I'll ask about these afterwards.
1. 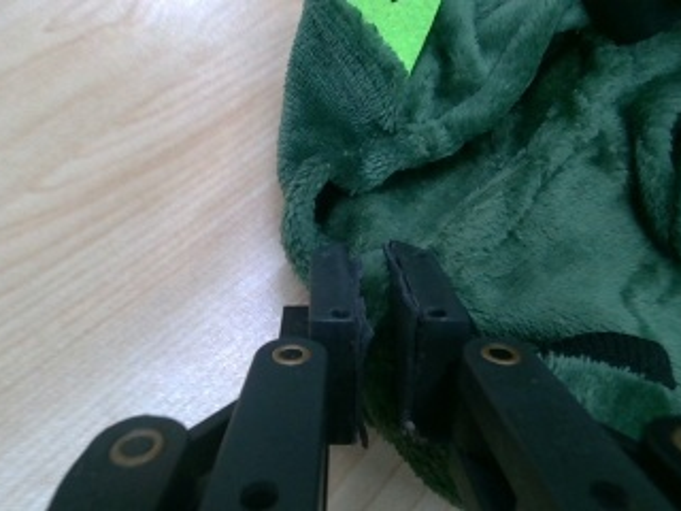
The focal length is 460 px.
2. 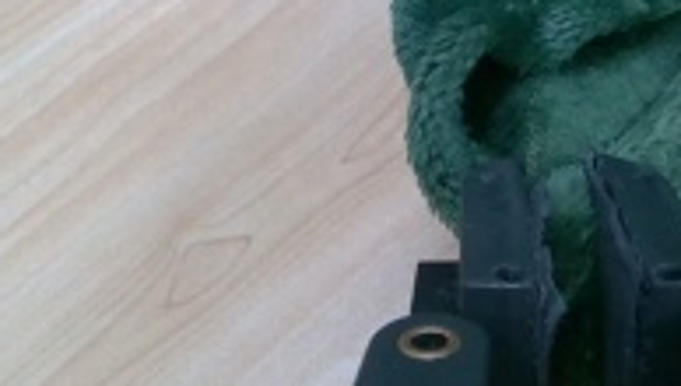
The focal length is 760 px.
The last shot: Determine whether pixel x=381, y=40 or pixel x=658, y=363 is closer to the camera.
Pixel x=658, y=363

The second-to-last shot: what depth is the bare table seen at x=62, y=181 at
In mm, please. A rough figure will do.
Roughly 137 millimeters

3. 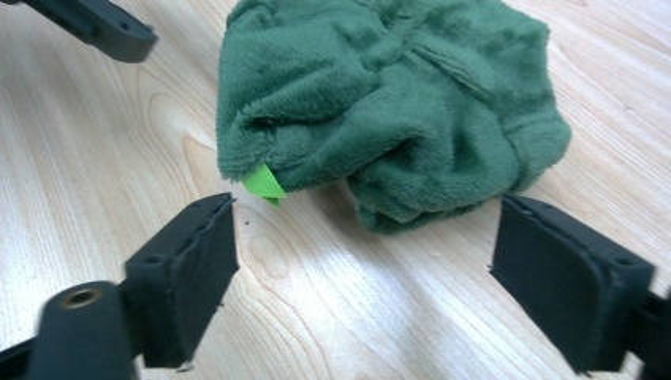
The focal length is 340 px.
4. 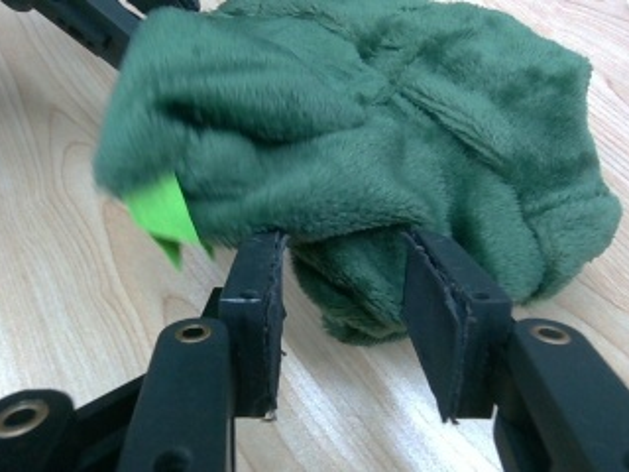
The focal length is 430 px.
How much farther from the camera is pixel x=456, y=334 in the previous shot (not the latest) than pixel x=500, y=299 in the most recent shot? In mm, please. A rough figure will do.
71 millimeters

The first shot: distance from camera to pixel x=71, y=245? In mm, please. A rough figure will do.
Roughly 130 millimeters

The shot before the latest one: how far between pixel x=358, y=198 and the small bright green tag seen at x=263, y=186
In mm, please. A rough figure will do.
Roughly 40 millimeters

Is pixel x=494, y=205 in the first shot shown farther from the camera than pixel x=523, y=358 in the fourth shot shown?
Yes

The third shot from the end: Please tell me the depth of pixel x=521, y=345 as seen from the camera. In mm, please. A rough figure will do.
Roughly 74 millimeters

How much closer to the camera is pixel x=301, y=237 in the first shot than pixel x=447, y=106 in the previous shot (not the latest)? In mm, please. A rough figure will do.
41 millimeters

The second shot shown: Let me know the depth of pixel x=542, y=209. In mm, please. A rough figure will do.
Roughly 89 millimeters

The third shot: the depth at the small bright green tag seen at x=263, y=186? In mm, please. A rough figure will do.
Roughly 126 millimeters

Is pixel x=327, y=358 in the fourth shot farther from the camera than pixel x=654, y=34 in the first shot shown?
Yes

